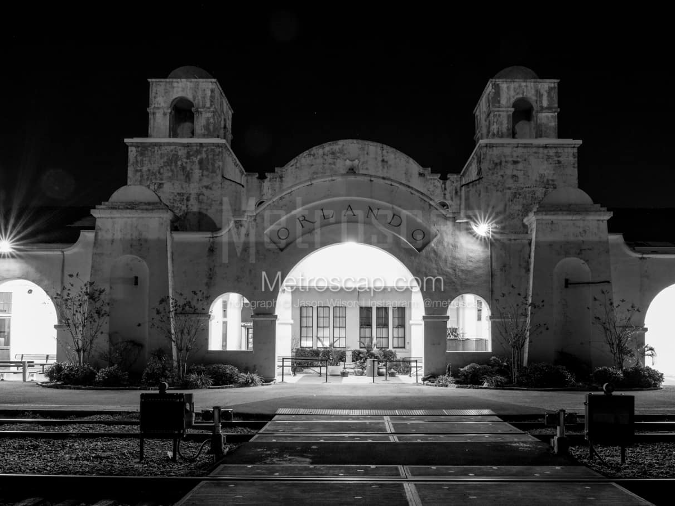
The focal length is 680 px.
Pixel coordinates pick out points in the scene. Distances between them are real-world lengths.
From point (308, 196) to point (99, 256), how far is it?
284 inches

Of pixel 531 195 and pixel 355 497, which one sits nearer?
pixel 355 497

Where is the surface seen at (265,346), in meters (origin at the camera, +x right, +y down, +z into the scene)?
(-2.39, 3.10, 22.57)

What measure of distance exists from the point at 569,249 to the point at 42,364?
18856mm

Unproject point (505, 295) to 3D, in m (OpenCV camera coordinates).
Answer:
(5.64, 1.42, 22.57)

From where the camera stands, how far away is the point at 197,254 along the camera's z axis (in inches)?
899

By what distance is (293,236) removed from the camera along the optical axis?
2305 centimetres

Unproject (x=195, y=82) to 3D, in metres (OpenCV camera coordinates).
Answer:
(-5.65, -6.77, 27.01)

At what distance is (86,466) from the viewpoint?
31.5 feet

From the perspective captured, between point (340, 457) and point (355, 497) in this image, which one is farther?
point (340, 457)

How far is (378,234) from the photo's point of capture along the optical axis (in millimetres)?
22975

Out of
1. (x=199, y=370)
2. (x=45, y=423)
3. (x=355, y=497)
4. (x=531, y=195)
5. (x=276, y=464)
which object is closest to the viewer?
(x=355, y=497)

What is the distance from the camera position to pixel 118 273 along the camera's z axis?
2295 centimetres

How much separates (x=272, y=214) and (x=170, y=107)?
24.9 ft

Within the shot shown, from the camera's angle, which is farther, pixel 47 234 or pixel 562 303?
pixel 47 234

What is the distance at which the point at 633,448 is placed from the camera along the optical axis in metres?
11.2

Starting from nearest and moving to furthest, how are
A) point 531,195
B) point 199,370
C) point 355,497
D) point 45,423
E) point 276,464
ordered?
point 355,497
point 276,464
point 45,423
point 199,370
point 531,195

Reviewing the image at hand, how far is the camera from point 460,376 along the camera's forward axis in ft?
70.6

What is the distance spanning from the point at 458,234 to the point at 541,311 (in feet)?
12.2

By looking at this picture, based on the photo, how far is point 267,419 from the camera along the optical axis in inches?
544

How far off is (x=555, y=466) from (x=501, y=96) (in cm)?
1963

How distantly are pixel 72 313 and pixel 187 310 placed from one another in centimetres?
386

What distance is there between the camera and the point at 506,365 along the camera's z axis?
2164 cm
